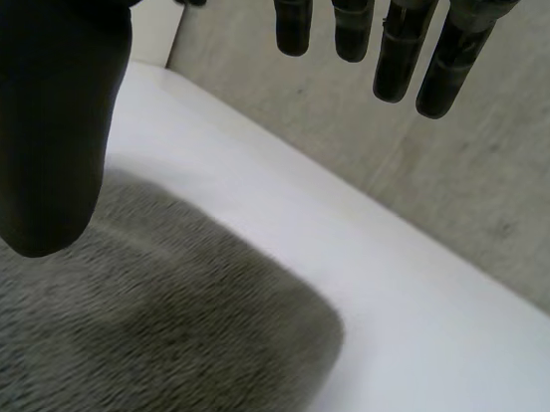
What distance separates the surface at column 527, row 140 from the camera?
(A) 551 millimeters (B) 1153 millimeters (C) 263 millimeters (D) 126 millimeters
A
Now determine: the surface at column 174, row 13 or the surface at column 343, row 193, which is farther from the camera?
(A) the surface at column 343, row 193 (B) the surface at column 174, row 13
B
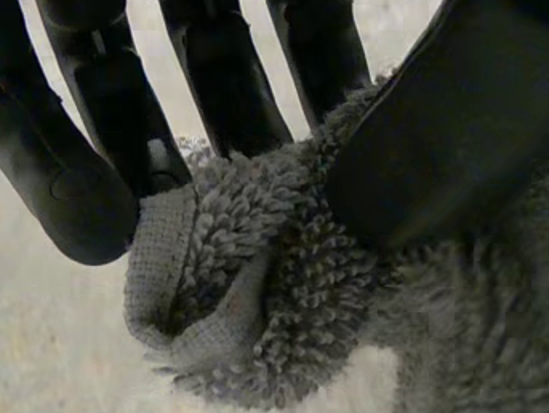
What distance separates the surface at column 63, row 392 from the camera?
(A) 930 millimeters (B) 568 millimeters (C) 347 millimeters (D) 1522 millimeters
B
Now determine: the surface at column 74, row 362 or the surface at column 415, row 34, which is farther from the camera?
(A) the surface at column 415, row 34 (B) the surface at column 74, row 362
A
